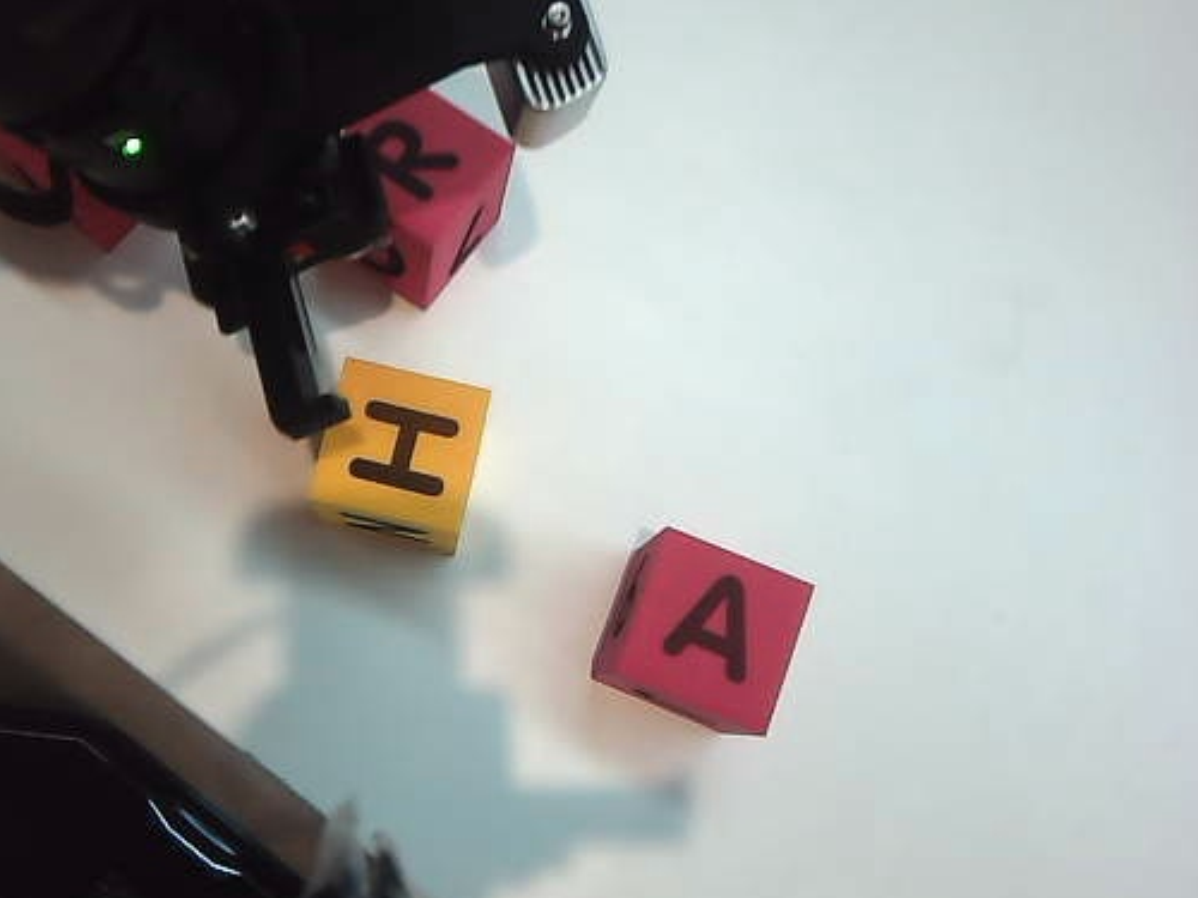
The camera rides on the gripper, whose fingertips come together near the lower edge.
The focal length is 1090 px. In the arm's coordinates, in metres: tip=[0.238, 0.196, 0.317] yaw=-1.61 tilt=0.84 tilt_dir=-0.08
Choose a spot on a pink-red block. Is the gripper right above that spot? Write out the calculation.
Pink-red block: at (444, 168)
Spot straight below the gripper: (407, 795)
Offset right in the image ≈ 0.006 m
Offset up in the image ≈ 0.207 m
Image right, in the arm's axes = (cos(yaw), sin(yaw)) = (cos(-1.61), sin(-1.61)) = (-0.039, -0.999)
Image up, in the arm's axes = (-sin(yaw), cos(yaw)) = (0.999, -0.039)
Move = offset right × image right + offset up × image up = 0.006 × (-0.039, -0.999) + 0.207 × (0.999, -0.039) = (0.207, -0.014) m
New position = tip + move = (0.238, 0.196) + (0.207, -0.014) = (0.445, 0.182) m
Length of the move = √(0.207² + (-0.014)²) = 0.207 m
Lined up (within 0.02 m)? 0.207 ≥ 0.02, so no
